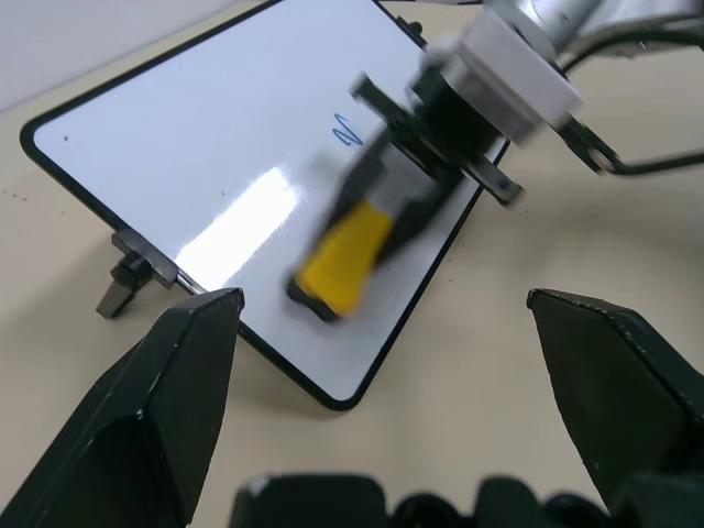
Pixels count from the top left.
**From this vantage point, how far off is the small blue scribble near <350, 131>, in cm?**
27.6 centimetres

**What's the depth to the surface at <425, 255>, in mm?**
264 millimetres

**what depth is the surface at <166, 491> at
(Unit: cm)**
6.6 centimetres

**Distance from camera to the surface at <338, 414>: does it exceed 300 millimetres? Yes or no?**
no

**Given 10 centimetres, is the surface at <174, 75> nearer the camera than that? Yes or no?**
no

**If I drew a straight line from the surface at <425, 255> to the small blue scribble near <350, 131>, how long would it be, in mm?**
94 millimetres

